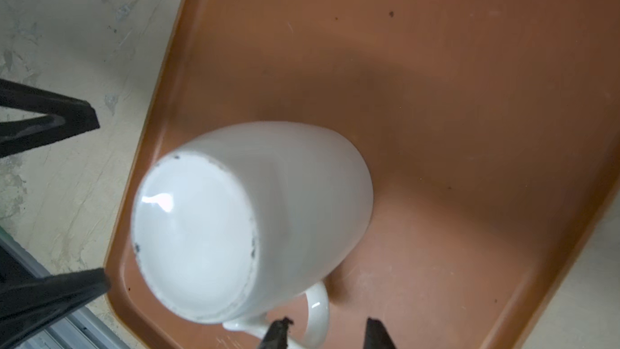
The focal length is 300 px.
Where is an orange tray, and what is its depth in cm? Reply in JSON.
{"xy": [491, 39], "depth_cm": 15.6}
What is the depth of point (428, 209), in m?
0.17
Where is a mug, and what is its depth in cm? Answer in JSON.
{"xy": [255, 203], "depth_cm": 9.2}
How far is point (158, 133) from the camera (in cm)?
23.4
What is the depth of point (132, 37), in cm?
24.6
